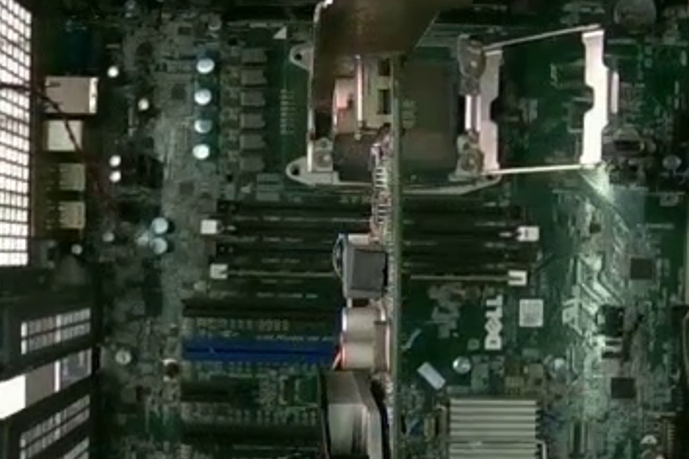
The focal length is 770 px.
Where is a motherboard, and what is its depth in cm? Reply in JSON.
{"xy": [536, 238], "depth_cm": 35.4}
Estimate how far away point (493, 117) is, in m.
0.36
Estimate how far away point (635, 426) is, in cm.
37.1
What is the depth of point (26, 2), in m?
0.33
